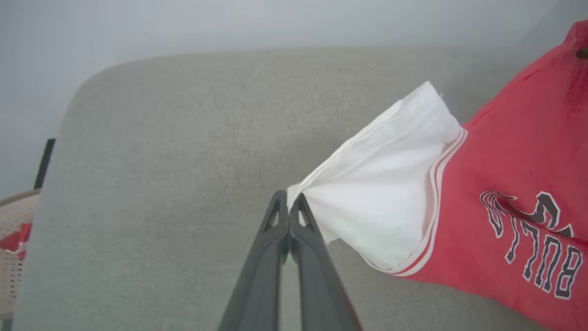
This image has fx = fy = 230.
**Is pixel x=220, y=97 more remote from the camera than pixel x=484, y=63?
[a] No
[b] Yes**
[a] No

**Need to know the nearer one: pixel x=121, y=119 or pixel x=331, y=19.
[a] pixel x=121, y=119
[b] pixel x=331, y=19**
[a] pixel x=121, y=119

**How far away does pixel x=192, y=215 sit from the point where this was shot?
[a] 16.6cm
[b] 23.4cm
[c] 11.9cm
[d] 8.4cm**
[b] 23.4cm

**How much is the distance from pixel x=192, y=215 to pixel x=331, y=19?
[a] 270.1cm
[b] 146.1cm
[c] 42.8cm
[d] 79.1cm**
[c] 42.8cm

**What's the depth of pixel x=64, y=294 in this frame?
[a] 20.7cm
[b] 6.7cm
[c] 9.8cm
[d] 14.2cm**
[a] 20.7cm

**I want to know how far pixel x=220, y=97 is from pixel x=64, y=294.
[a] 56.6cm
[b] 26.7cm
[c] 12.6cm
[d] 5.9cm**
[b] 26.7cm

